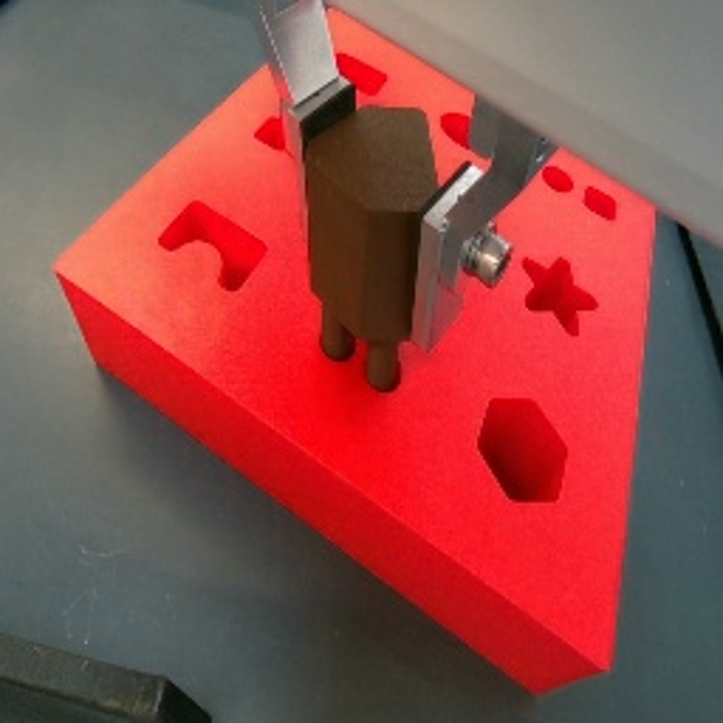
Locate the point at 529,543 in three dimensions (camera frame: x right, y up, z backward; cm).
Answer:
(6.0, -4.7, -14.9)

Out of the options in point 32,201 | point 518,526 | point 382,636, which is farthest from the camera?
point 32,201

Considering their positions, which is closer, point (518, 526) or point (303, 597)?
point (518, 526)

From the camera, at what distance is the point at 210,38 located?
0.354 meters

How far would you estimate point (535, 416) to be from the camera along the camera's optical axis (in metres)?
0.177

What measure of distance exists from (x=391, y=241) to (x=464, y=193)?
0.021 m

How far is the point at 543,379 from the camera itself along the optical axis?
0.593 ft

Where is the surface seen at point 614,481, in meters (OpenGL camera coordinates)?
(0.099, -0.034, -0.166)

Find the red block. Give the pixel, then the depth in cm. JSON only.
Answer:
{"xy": [340, 453], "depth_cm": 15.5}

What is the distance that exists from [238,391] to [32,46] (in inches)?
11.94

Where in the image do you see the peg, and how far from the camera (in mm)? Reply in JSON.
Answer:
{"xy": [362, 232], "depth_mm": 119}

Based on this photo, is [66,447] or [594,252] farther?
[594,252]

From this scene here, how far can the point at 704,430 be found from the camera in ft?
0.805

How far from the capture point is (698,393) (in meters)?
0.257

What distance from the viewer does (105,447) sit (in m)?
0.194

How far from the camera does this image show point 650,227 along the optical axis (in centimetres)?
24.0

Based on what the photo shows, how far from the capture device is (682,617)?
7.71 inches

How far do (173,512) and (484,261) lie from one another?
14.8 cm

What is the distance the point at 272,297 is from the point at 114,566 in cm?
10.2
